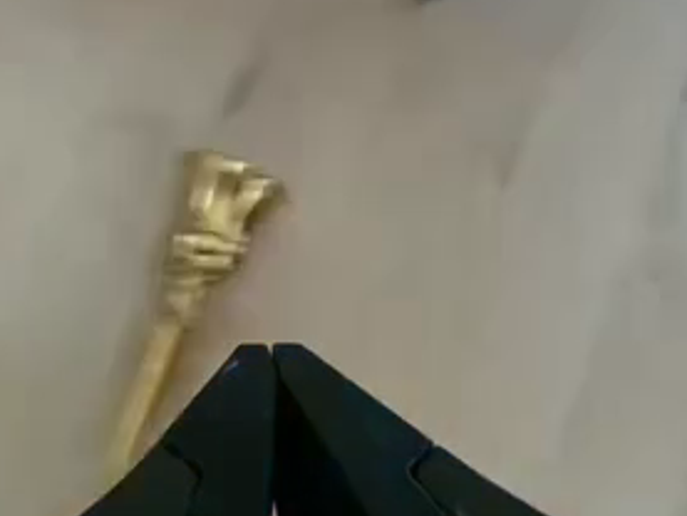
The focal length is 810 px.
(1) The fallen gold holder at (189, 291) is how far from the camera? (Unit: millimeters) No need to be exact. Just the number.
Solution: 234
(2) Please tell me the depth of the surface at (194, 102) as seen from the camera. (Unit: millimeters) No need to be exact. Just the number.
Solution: 239
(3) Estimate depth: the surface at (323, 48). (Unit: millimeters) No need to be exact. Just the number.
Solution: 255
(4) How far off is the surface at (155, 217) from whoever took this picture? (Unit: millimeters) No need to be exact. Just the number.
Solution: 232
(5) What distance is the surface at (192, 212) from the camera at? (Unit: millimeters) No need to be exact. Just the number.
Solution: 236
